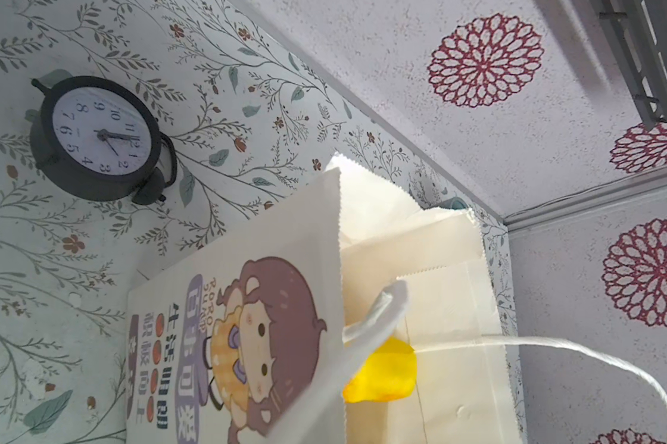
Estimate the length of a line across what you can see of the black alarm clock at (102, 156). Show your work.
True span ≈ 9.5 cm
Edges: (101, 200), (106, 79)
Span in the image = √((106 - 101)² + (200 - 79)²) = 121 px
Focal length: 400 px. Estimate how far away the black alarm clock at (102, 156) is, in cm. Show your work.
Distance = focal length · true span / span in the image = 400 · 9.5 / 121 = 31.4 cm
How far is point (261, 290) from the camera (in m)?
0.181
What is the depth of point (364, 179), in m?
0.180
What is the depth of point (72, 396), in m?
0.299
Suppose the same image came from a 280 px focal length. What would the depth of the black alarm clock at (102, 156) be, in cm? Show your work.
Distance = focal length · true span / span in the image = 280 · 9.5 / 121 = 22.0 cm
